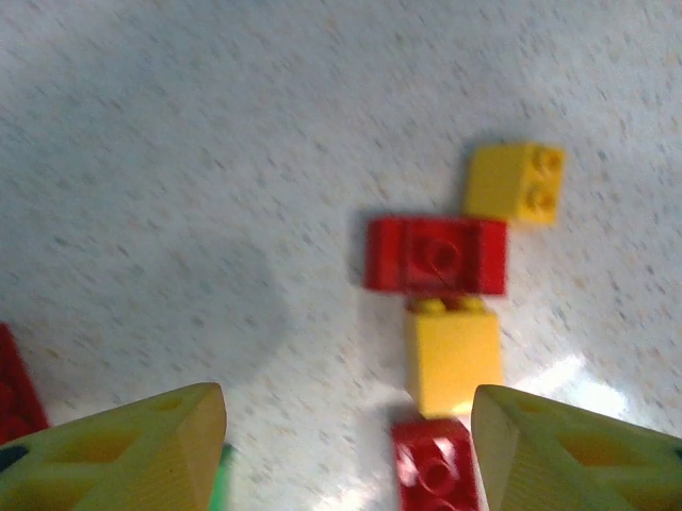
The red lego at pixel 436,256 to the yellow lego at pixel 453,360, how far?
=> ~4cm
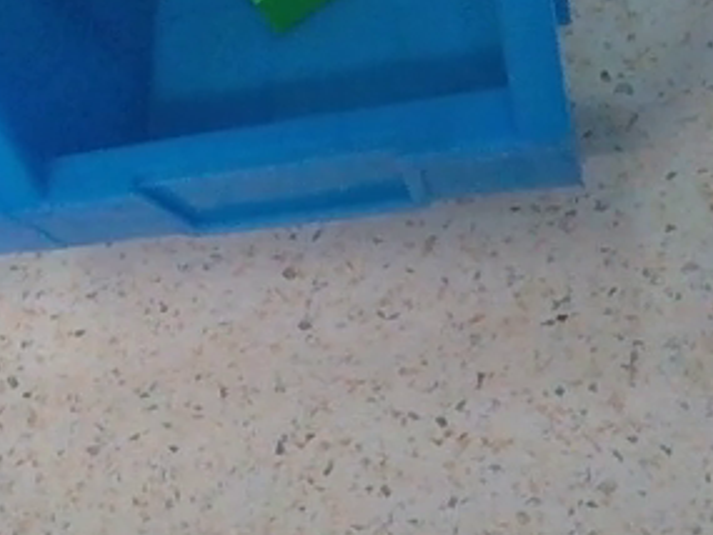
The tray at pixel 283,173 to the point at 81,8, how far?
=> ~9cm
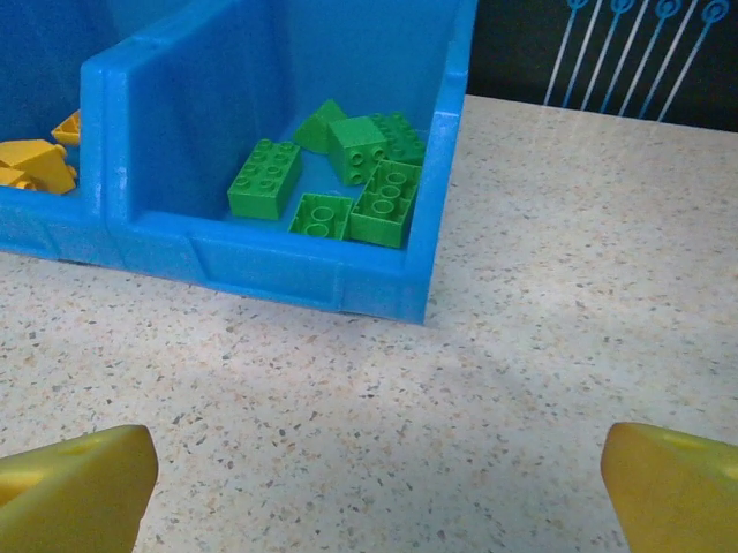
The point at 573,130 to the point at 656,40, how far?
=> ~11cm
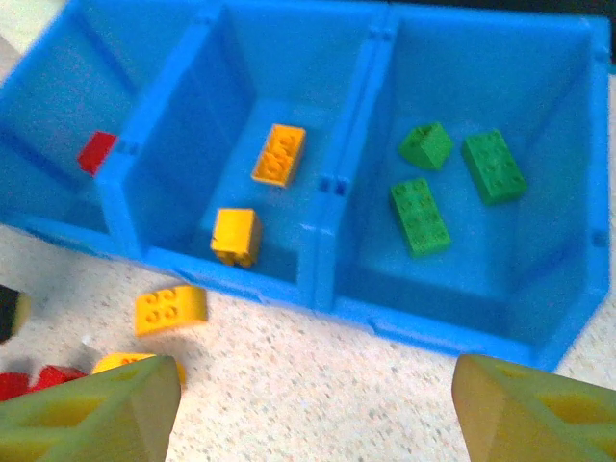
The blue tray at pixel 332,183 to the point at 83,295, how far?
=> ~27cm
